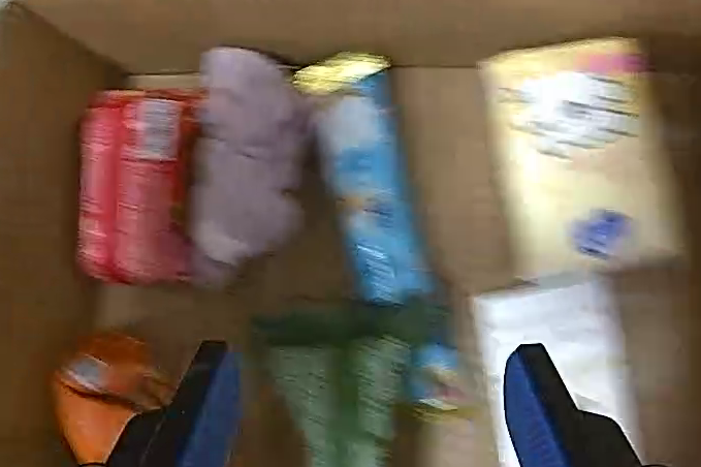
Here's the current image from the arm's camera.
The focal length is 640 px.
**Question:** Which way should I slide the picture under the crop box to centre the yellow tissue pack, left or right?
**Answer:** left

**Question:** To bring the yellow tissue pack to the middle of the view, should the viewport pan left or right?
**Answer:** right

